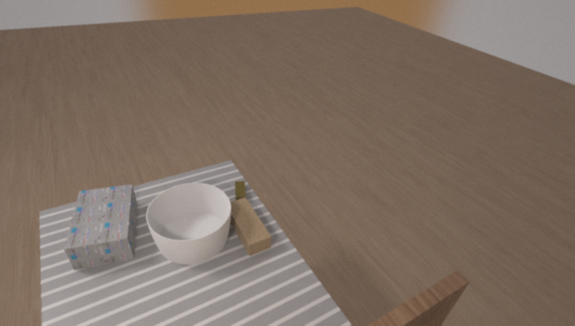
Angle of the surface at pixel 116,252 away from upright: 0°
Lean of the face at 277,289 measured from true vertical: 90°
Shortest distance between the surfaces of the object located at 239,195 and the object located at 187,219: 73 mm
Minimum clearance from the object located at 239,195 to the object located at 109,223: 276 mm
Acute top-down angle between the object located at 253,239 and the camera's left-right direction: 60°
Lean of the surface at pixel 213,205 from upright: 8°
